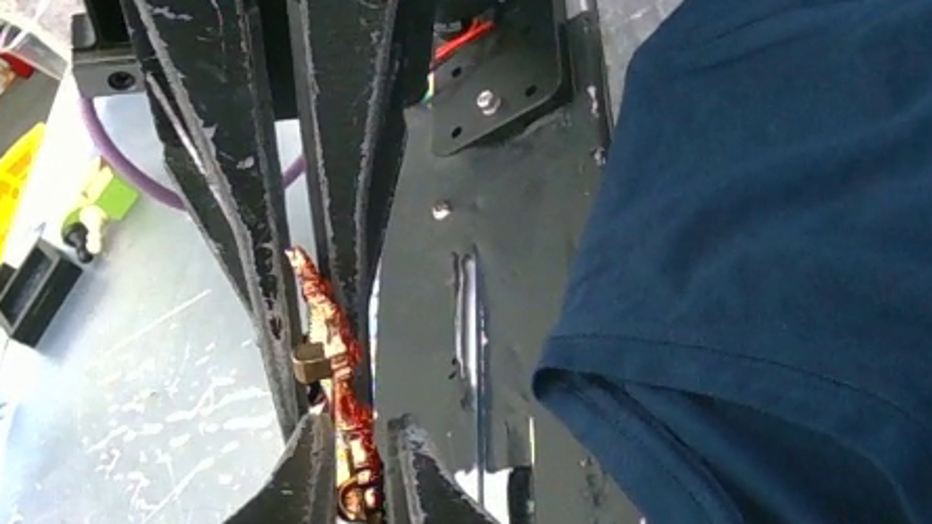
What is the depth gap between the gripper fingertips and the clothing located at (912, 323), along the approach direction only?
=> approximately 0.072 m
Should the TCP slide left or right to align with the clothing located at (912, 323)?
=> right
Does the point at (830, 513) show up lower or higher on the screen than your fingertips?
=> lower
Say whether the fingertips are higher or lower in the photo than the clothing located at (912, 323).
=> lower
